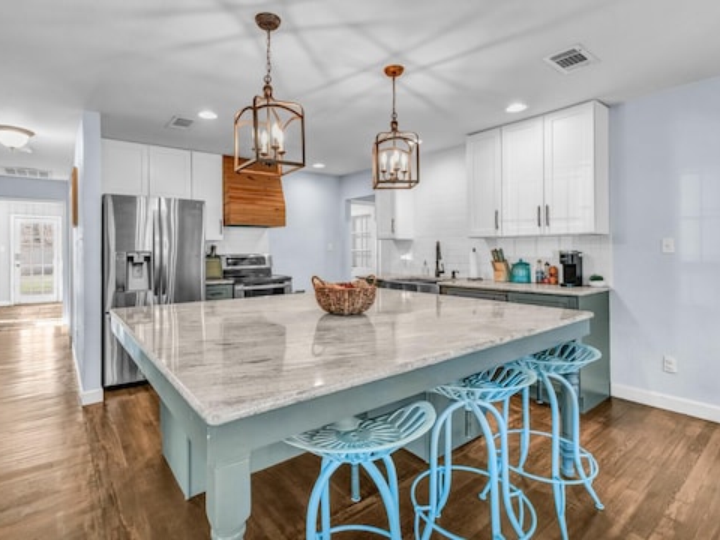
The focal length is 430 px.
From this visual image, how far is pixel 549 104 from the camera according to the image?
11.4ft

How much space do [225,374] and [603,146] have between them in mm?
3553

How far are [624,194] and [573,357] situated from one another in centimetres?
201

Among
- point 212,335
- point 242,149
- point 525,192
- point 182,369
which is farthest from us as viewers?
point 242,149

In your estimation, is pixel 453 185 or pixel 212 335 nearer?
pixel 212 335

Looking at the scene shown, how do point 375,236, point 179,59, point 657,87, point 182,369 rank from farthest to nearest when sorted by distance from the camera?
point 375,236, point 657,87, point 179,59, point 182,369

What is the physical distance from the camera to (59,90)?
2.95 metres

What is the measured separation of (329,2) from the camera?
6.54 ft

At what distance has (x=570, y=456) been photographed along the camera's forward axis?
2222 millimetres

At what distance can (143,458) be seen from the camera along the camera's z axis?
2.45m

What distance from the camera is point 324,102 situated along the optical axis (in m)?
3.33

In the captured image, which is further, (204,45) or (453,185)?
(453,185)

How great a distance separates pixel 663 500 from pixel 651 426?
1013mm

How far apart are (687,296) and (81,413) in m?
4.53

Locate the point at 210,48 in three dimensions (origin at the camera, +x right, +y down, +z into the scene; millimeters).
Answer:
(-849, -1252, 2401)

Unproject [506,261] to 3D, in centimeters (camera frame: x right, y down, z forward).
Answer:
(142, -8, 430)

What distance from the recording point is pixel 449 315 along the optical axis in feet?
6.83

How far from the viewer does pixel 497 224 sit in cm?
410

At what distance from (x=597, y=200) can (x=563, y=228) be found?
321 mm

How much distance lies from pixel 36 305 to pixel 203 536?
898 cm

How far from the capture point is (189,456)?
1.98 metres

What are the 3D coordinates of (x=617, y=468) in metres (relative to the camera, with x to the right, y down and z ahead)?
(1.39, 1.08, 2.42)

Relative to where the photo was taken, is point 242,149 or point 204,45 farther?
point 242,149
